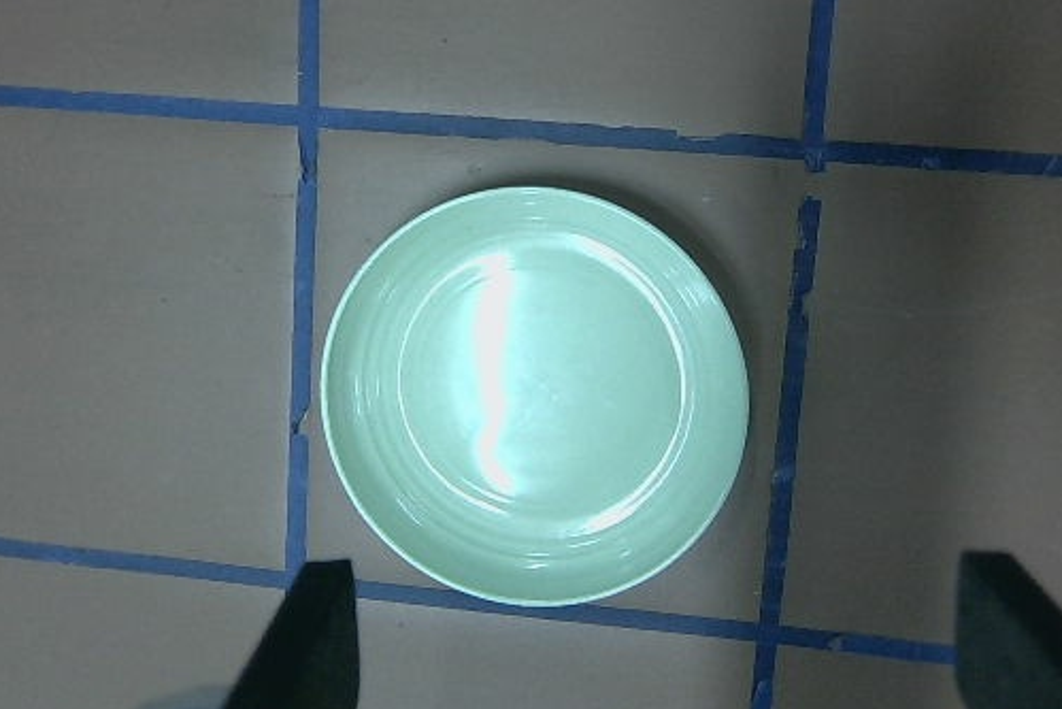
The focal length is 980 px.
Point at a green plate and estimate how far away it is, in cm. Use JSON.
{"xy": [535, 392], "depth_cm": 48.5}
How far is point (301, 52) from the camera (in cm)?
47.7
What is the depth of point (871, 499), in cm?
48.0
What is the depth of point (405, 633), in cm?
51.4
